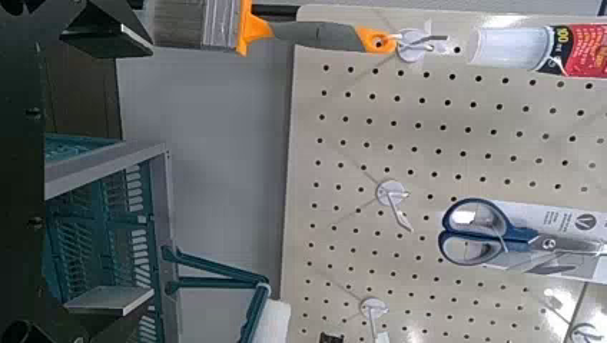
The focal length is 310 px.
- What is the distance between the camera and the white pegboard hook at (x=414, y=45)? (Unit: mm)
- I'd estimate 344 mm.
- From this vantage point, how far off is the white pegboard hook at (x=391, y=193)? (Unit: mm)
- Around 392 mm.
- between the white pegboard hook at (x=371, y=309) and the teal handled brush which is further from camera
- the white pegboard hook
